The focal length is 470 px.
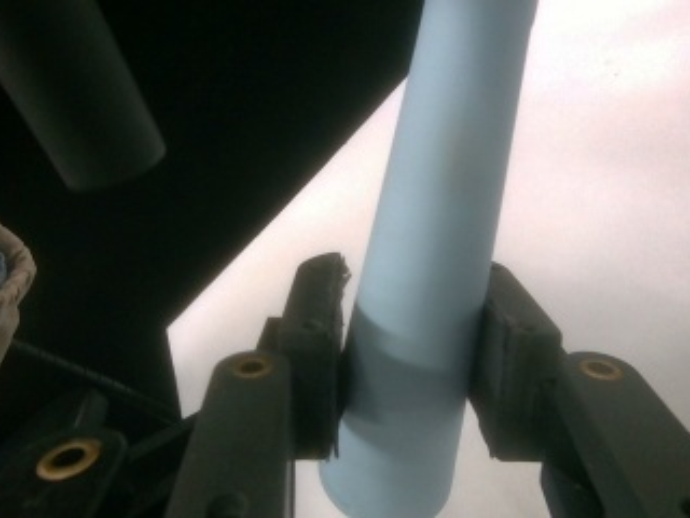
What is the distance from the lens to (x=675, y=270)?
0.16 m

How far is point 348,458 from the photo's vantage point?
0.281 ft

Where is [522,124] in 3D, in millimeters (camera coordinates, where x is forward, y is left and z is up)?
(269, -103, 78)

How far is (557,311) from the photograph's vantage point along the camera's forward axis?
177 mm

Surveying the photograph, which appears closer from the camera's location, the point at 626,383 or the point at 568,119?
the point at 626,383

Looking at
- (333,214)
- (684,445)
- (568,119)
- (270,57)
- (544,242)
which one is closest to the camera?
(684,445)

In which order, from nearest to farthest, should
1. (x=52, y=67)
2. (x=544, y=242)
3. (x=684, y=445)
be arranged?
1. (x=684, y=445)
2. (x=52, y=67)
3. (x=544, y=242)

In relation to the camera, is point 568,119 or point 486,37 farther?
point 568,119

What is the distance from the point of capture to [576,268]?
0.18 meters

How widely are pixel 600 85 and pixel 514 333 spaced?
233 millimetres

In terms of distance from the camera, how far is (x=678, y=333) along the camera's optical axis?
0.14 meters

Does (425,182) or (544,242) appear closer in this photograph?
(425,182)

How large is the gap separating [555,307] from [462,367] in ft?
0.37

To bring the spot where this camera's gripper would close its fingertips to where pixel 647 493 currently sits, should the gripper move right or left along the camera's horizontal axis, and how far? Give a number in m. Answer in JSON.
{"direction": "right", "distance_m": 0.020}

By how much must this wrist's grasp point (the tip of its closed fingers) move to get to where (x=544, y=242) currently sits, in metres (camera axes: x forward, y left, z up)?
(0.091, -0.076, 0.016)

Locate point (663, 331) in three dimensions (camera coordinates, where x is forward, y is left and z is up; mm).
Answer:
(148, -102, -23)

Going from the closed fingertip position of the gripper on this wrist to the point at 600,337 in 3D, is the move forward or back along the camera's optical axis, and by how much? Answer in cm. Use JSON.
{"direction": "forward", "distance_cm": 4.8}

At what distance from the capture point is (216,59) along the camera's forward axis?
0.62 m

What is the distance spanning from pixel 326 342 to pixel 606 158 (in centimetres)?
19.3

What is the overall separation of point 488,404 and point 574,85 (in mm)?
245

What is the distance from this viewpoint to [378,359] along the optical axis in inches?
3.23

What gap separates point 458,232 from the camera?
0.08 metres

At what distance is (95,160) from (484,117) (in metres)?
0.07

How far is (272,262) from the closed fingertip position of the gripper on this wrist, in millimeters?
266

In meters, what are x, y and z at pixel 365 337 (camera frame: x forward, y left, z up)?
(0.084, -0.004, -0.014)

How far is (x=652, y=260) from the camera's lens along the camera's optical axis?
16.5 cm

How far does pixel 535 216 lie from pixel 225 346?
0.734 ft
